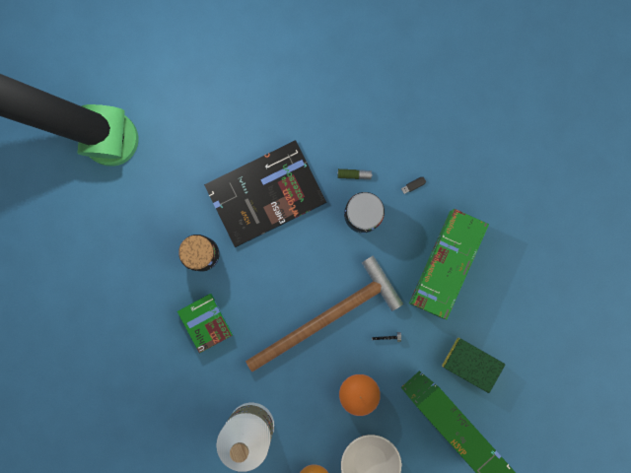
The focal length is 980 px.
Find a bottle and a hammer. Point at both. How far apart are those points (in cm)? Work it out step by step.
Bottle: pixel (245, 438), depth ≈ 161.2 cm
Hammer: pixel (332, 313), depth ≈ 187.2 cm
Gap across the image ≈ 23.5 cm
Depth gap = 187.2 - 161.2 = 26.0 cm
Straight-line distance = sqrt(gap across the image^2 + depth gap^2) = sqrt(23.5^2 + 26.0^2) = 35.0 cm
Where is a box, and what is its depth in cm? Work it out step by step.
Location: (205, 323)
Edge pixels: (194, 303), (215, 343)
Size in the image = sqrt((215 - 194)^2 + (343 - 303)^2) = 45 px
True size ≈ 8.6 cm
Depth = focal length * true size / size in the image = 980 * 8.6 / 45 = 187.3 cm
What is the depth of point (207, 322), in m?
1.869
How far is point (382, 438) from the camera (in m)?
1.842
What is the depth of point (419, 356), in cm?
189.4
